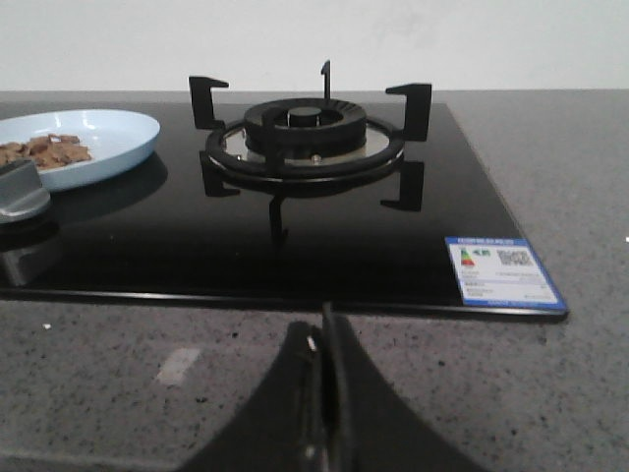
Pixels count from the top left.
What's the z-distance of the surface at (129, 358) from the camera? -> Roughly 21.5 cm from the viewpoint.
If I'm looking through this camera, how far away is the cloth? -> I can't tell, because I don't see any cloth.
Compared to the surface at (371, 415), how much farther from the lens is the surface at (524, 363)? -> The surface at (524, 363) is farther by 13.3 cm.
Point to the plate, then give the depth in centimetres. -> (93, 138), 47.2 cm
